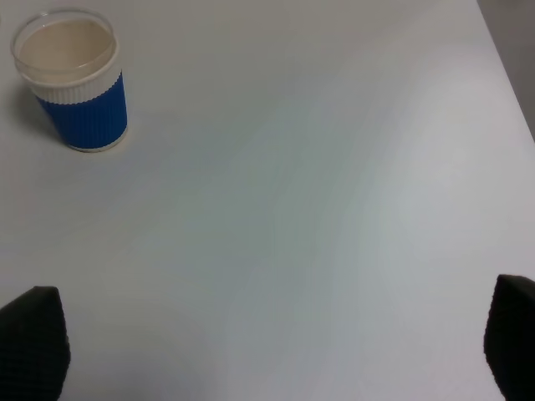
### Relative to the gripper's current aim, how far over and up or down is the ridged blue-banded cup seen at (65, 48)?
Left 0.154 m, up 0.036 m.

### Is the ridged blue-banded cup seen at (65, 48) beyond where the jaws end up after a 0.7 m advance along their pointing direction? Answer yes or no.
No.

